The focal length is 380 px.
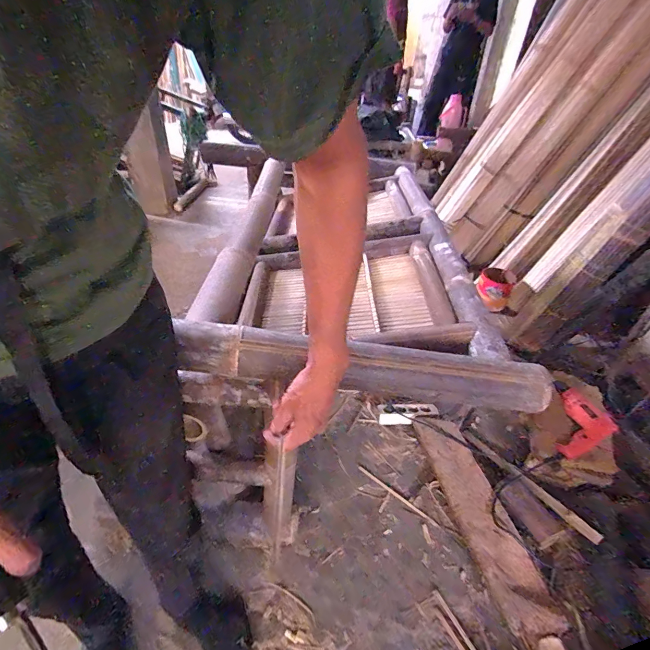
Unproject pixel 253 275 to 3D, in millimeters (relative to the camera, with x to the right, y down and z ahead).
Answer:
(-183, -128, 962)

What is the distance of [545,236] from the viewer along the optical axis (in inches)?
64.32

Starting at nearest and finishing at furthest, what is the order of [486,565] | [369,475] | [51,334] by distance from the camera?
[51,334], [486,565], [369,475]

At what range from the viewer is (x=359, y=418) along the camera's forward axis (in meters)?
1.237

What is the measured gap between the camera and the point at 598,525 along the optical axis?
926 millimetres

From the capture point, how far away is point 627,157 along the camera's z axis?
5.149 ft

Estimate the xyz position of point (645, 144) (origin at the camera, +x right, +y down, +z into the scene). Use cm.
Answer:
(121.8, -69.0, 146.2)

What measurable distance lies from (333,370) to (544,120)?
71.58 inches

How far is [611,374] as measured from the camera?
1.280 meters

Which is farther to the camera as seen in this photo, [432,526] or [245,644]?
[432,526]

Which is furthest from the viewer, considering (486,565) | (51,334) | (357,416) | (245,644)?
(357,416)

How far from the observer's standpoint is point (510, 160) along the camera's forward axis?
6.019 ft

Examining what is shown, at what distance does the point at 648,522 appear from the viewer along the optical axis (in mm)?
931

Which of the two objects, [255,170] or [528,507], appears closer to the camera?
[528,507]

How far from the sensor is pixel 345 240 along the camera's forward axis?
33.9 cm

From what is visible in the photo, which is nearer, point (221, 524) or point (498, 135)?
point (221, 524)

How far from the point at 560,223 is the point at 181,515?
1723 mm

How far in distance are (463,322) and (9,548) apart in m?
0.703

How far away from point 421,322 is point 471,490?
20.44 inches

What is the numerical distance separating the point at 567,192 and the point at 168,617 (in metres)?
1.945

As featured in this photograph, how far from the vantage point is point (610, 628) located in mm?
771

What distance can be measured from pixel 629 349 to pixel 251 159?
146.4cm

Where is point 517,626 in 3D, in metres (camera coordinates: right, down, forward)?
(0.400, 0.628, 0.804)
